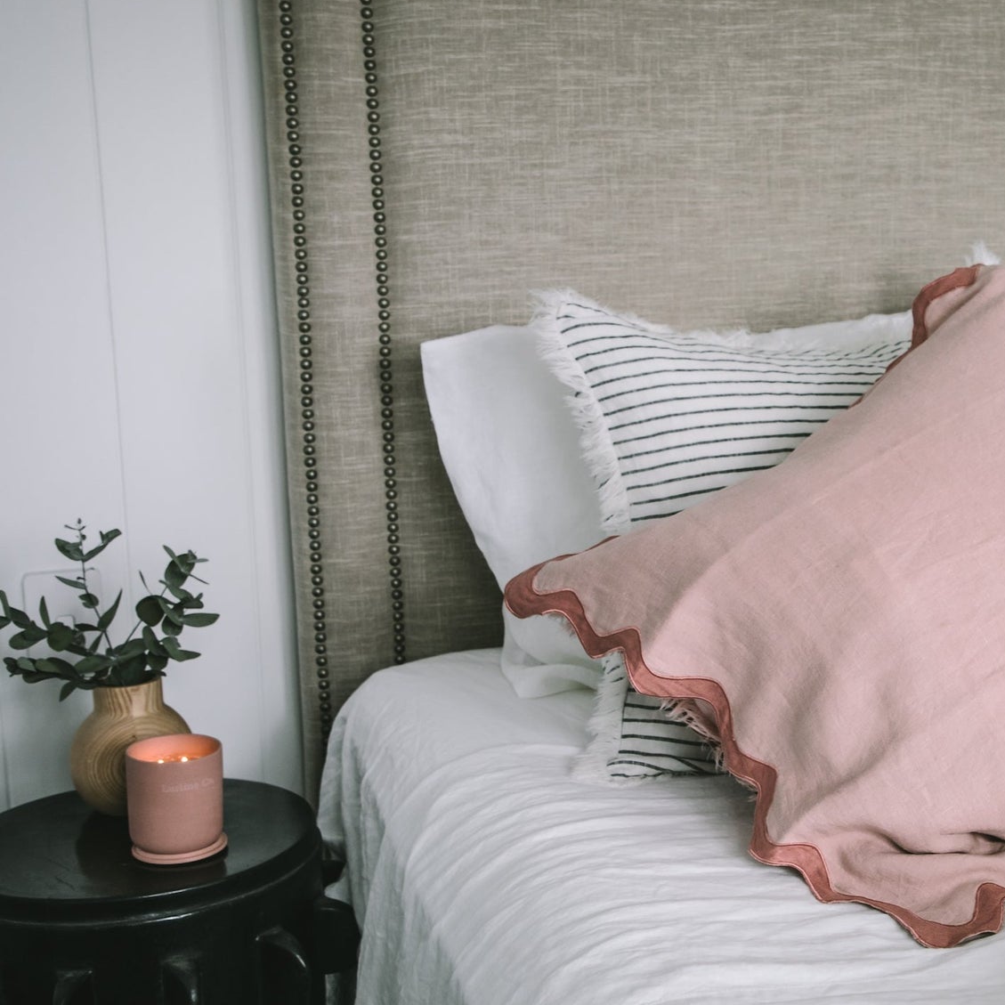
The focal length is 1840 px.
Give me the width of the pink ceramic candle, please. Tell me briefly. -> My estimate is 0.08 m.
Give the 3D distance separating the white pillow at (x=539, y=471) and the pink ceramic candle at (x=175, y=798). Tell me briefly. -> Estimated: 0.45 m.
